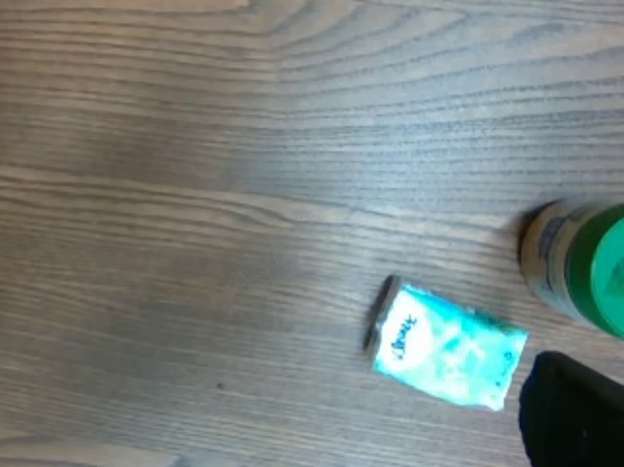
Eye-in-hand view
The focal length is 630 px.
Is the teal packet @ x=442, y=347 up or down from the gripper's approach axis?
down
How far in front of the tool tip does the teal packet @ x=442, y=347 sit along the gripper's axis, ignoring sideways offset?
approximately 19.1 centimetres
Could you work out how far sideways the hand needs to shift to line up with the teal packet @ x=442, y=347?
right by 12.0 centimetres
